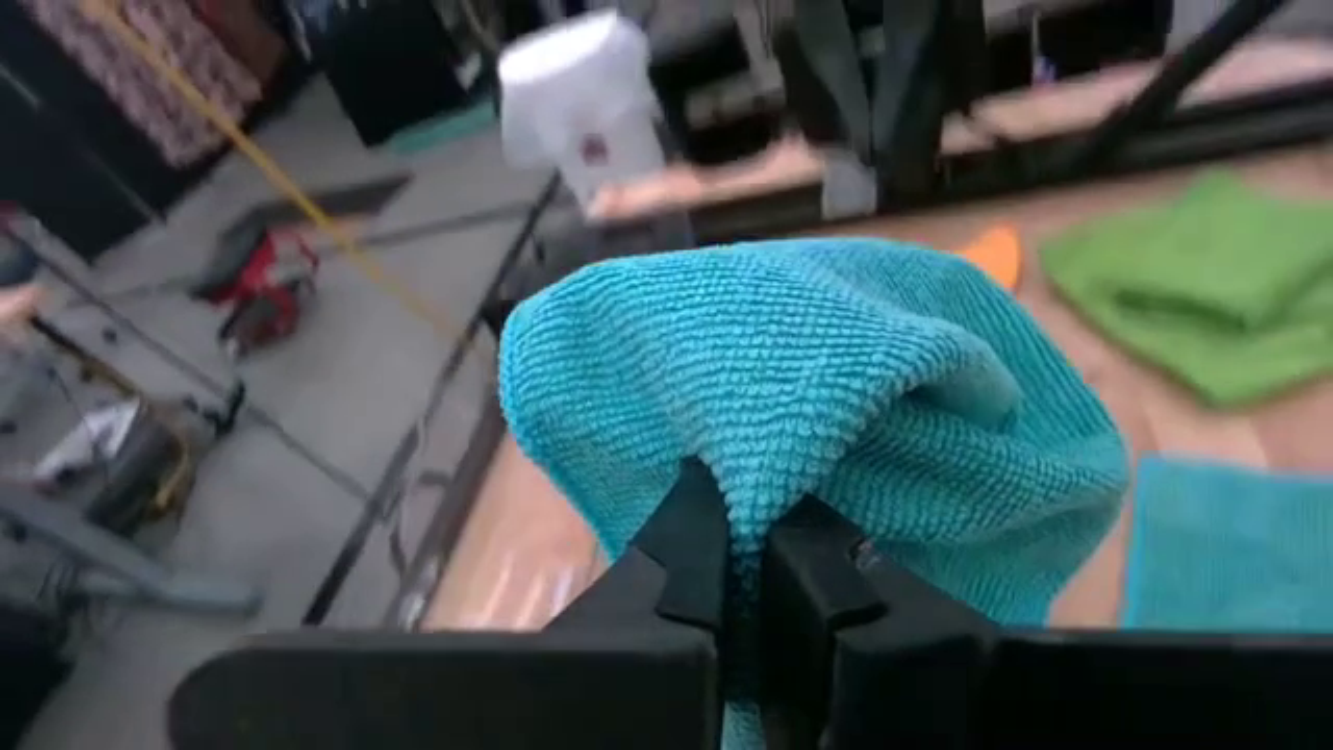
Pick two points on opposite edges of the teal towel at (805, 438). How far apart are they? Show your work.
Physical size ≈ 10.8 cm
Edge pixels: (532, 458), (1107, 417)
Apparent size = sqrt((1107 - 532)^2 + (458 - 417)^2) = 576 px
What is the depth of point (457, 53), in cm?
427.2
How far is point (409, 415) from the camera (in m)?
2.238
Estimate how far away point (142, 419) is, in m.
2.532
